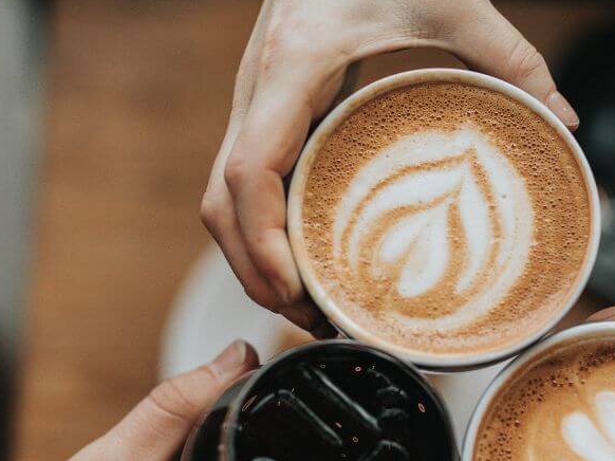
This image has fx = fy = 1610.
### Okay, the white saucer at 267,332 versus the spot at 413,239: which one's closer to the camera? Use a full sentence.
The white saucer at 267,332 and the spot at 413,239 differ in depth, and the closer of them is the spot at 413,239.

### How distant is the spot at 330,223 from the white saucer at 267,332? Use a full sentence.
The actual distance between the white saucer at 267,332 and the spot at 330,223 is close to 118 mm.

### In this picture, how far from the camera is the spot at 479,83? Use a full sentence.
The camera sees the spot at 479,83 at a depth of 560 mm.

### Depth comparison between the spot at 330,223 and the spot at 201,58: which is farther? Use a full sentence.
Looking at the spot at 330,223 and the spot at 201,58, the one further back is the spot at 201,58.

